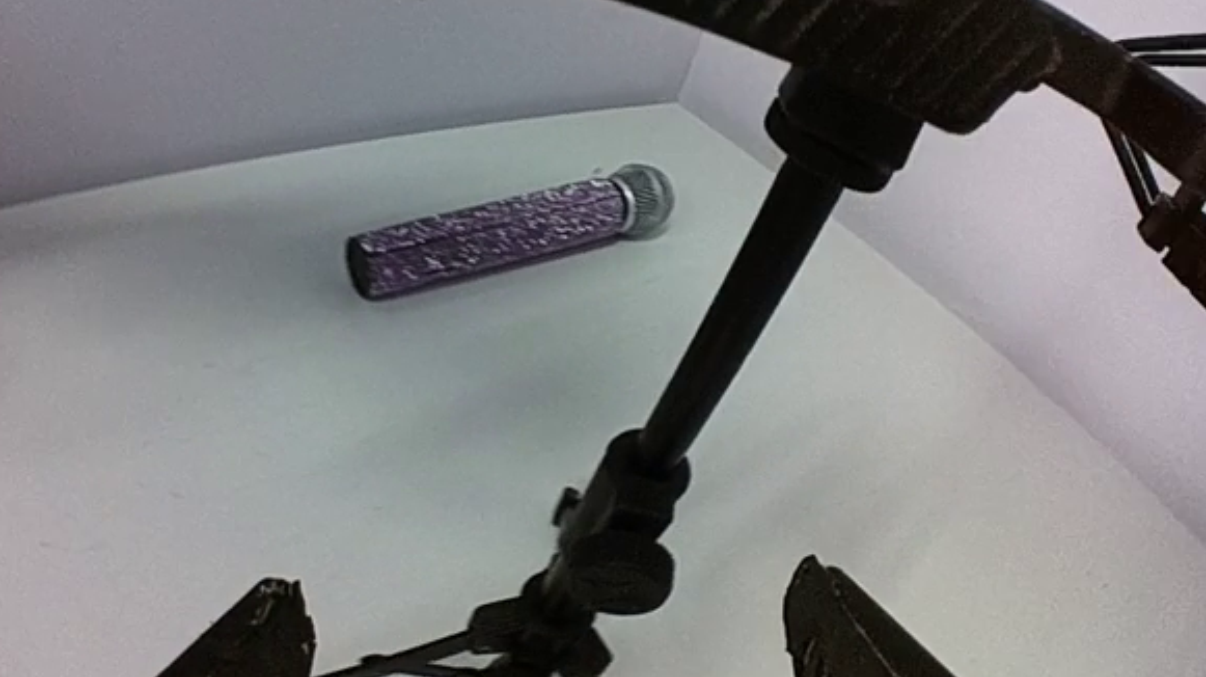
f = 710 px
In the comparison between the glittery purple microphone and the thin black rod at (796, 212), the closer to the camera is the thin black rod.
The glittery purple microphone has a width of 4.1 cm.
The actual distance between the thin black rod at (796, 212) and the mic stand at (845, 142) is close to 1.7 cm.
